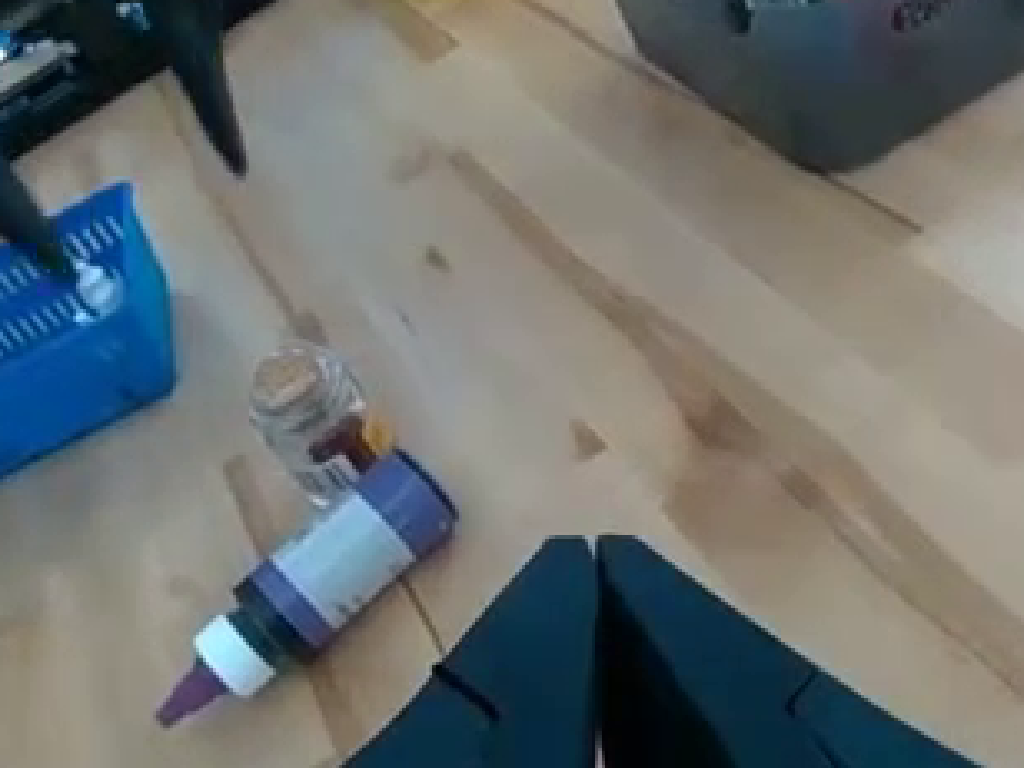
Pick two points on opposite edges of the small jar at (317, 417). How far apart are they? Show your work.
Physical span ≈ 3.8 cm
Edges: (274, 447), (361, 387)
Span in pixels = √((361 - 274)² + (447 - 387)²) = 106 px
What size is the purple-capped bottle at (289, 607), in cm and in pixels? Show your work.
Physical span ≈ 12.0 cm
Edges: (160, 722), (431, 482)
Span in pixels = √((431 - 160)² + (722 - 482)²) = 362 px
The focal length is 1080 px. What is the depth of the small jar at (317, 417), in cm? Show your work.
Distance = focal length × physical span / span in pixels = 1080 × 3.8 / 106 = 38.7 cm
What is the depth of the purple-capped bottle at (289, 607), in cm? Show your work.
Distance = focal length × physical span / span in pixels = 1080 × 12.0 / 362 = 35.8 cm
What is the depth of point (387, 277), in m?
0.501
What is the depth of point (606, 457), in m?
0.385
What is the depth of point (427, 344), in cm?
45.9
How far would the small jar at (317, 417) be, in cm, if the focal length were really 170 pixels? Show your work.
Distance = focal length × physical span / span in pixels = 170 × 3.8 / 106 = 6.1 cm
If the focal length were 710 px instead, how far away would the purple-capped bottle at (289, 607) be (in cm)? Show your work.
Distance = focal length × physical span / span in pixels = 710 × 12.0 / 362 = 23.5 cm
